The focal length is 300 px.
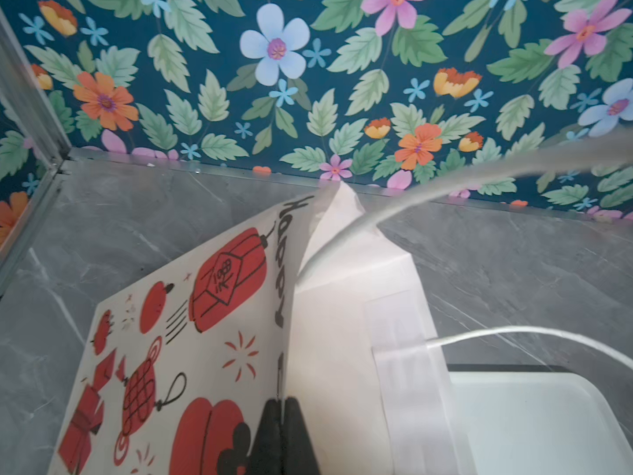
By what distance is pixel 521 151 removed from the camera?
1.755ft

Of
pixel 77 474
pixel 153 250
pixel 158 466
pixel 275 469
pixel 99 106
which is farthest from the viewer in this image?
pixel 99 106

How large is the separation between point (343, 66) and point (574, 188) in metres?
0.49

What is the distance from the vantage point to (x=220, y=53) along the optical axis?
0.38 meters

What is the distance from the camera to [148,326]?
0.20 meters

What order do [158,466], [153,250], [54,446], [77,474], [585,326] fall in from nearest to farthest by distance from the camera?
[158,466] → [77,474] → [54,446] → [153,250] → [585,326]

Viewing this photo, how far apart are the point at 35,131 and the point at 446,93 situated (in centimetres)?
61.3

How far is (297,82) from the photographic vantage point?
41.8cm

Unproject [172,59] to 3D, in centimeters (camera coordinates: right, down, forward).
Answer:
(-19.3, -22.0, 38.0)

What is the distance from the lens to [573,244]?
0.58 m

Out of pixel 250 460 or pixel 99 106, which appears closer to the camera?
pixel 250 460

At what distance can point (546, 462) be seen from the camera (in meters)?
0.35

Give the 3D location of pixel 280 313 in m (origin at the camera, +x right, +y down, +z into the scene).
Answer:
(-0.017, 0.033, 0.133)

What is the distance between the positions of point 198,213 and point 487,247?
1.549 feet

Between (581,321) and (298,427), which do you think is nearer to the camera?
(298,427)

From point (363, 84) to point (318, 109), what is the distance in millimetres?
70

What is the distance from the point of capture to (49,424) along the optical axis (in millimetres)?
259

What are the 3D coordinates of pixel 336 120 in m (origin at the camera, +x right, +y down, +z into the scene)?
(0.027, -0.167, 0.468)

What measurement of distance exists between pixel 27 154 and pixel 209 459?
0.55 m

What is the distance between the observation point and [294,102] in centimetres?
43.9

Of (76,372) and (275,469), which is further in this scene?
(76,372)

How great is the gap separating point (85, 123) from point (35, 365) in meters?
0.34

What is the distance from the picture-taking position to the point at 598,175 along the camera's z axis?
582mm
